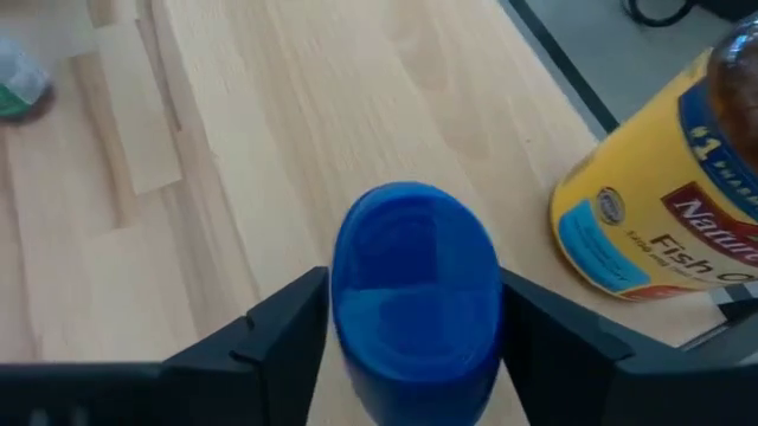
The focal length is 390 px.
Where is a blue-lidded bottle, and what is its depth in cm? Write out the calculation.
Position in the image: (413, 295)
Opposite edges: (331, 304), (501, 304)
Apparent size = 501 − 331 = 170 px
True size ≈ 3.8 cm
Depth = focal length × true size ÷ apparent size = 390 × 3.8 ÷ 170 = 8.7 cm
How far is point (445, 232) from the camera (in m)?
0.090
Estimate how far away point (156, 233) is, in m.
0.326
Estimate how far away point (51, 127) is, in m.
0.355
